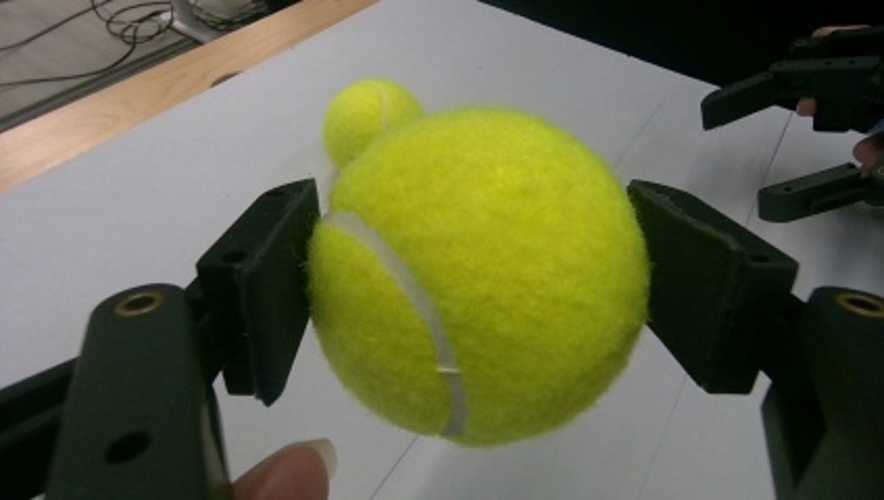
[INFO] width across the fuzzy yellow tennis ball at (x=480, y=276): 7 cm
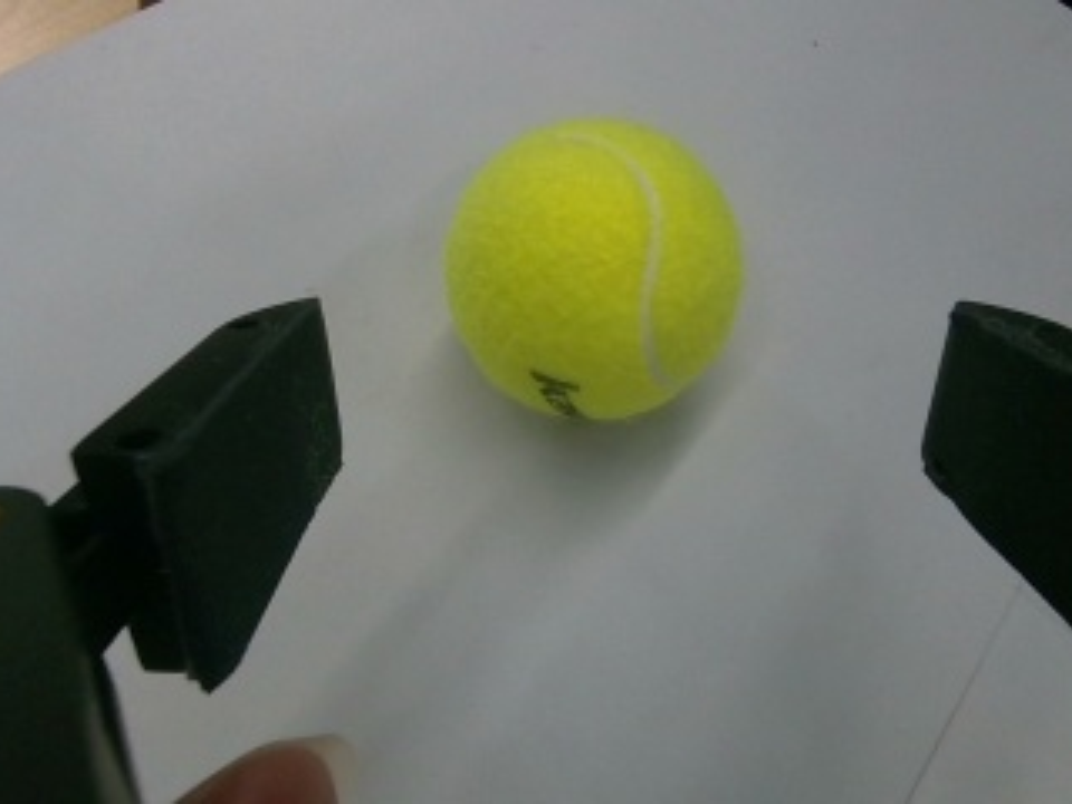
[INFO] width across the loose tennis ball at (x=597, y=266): 6 cm
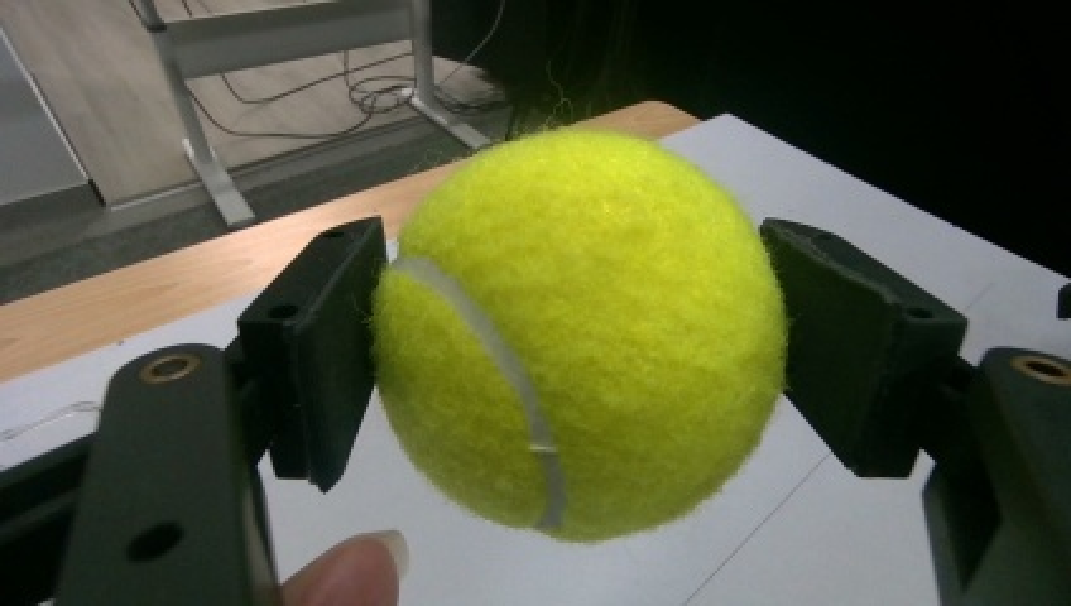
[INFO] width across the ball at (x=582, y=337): 7 cm
